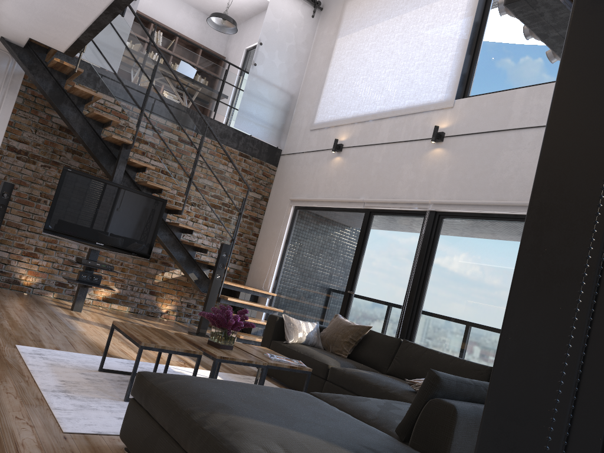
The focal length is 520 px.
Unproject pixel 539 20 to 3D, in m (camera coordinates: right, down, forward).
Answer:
(1.18, -1.06, 2.59)

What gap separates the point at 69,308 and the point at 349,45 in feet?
17.0

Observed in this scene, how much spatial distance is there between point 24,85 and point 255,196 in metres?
3.40

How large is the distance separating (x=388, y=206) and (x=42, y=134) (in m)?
4.24

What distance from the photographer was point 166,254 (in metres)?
7.33

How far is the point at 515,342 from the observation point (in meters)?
0.61

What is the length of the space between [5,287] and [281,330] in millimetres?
3501

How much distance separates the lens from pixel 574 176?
612 mm

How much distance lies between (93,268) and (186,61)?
3274 millimetres

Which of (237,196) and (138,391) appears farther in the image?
(237,196)

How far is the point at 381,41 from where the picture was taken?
701cm

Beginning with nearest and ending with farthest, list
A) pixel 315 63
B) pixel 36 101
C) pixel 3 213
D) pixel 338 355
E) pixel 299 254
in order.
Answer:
pixel 338 355
pixel 3 213
pixel 36 101
pixel 299 254
pixel 315 63

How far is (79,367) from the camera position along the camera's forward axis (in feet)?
11.5

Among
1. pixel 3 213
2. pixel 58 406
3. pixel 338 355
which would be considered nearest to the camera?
pixel 58 406

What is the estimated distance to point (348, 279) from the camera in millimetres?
6335

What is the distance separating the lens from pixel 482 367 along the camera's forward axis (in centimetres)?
408

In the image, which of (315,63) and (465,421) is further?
(315,63)

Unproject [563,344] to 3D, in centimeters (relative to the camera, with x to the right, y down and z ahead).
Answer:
(28, 12, 57)

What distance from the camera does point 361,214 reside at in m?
6.49

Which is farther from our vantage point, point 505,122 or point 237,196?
point 237,196

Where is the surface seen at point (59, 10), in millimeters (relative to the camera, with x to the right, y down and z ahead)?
(-2090, -1925, 4502)

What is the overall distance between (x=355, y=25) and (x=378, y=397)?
569 centimetres

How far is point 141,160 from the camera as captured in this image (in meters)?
7.04
